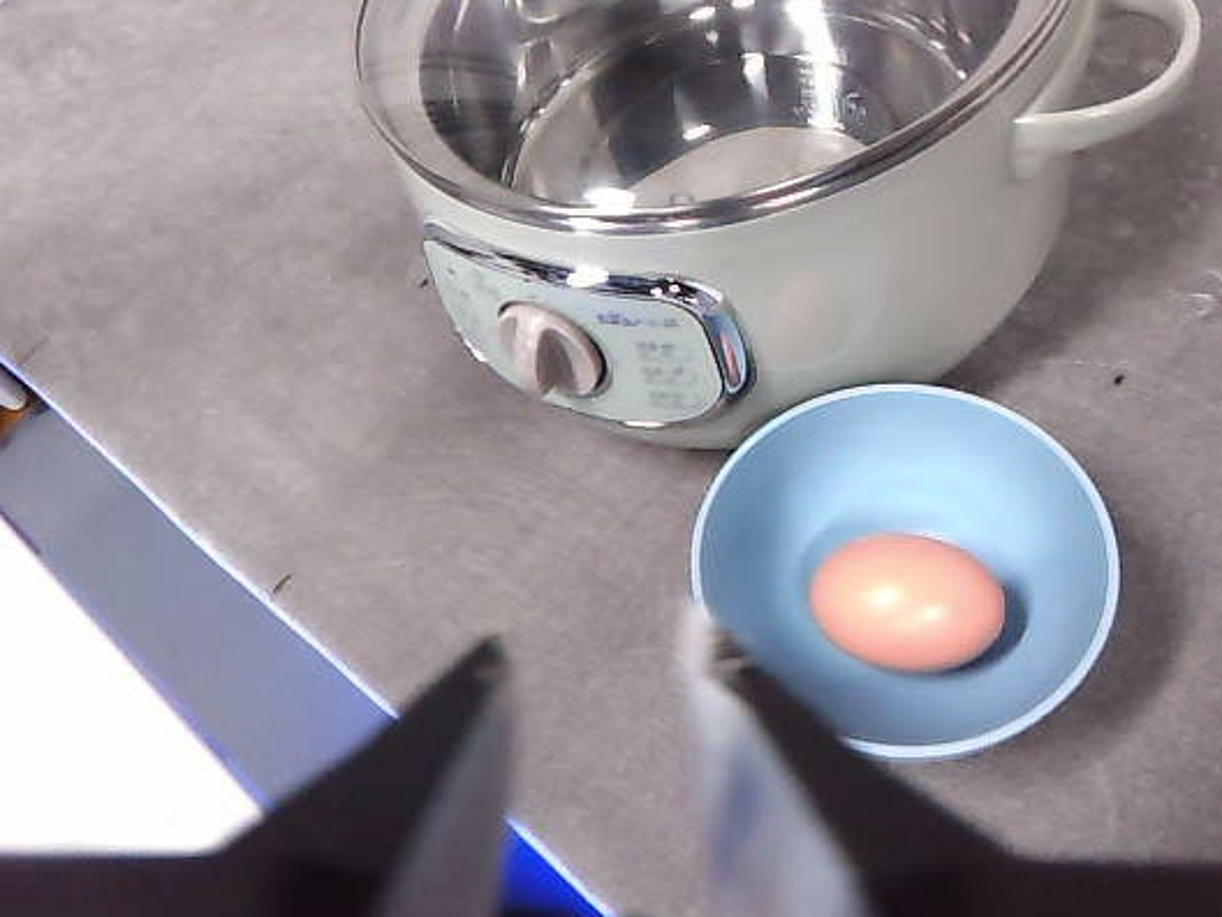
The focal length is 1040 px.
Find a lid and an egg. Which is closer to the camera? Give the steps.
Lid: at (572, 79), depth ≈ 44.5 cm
Egg: at (906, 600), depth ≈ 32.1 cm
Compare the depths: 32.1 < 44.5
Answer: egg
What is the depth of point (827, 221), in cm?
29.3
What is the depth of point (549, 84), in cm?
44.1
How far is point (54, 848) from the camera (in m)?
0.383
